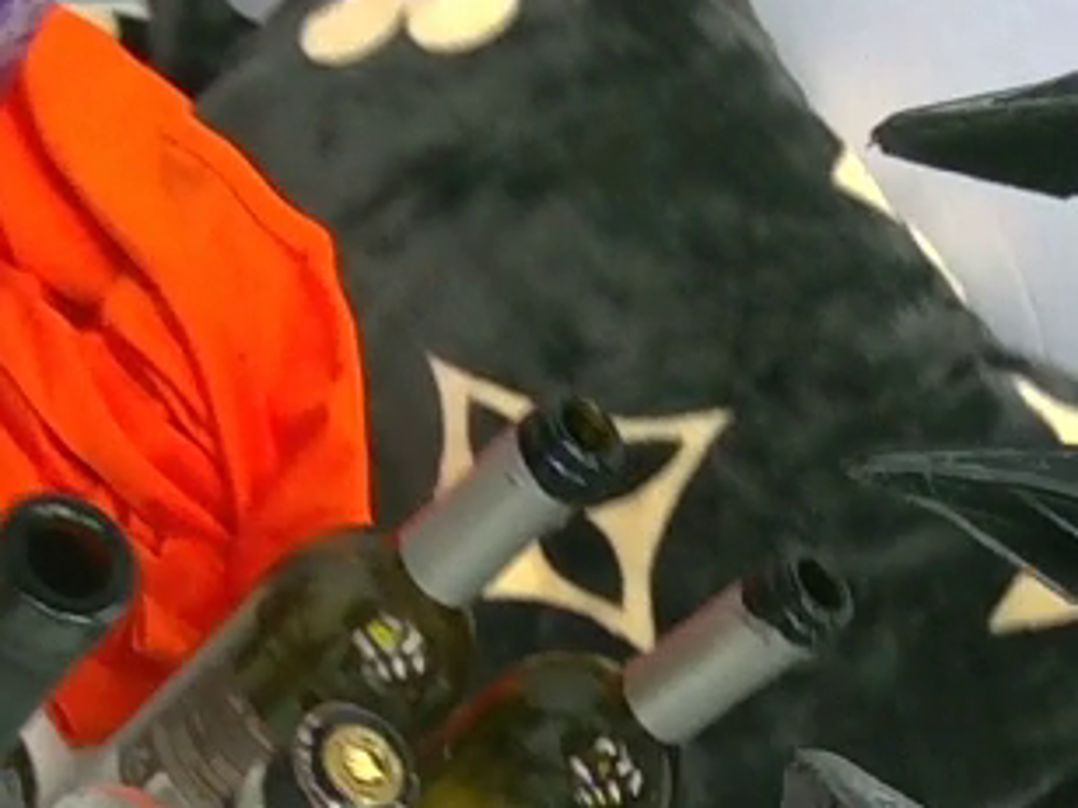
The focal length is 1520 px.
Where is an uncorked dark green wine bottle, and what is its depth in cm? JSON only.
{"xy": [344, 627], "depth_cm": 44.2}
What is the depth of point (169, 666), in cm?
61.1
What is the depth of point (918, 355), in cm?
64.7
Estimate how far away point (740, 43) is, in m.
0.675
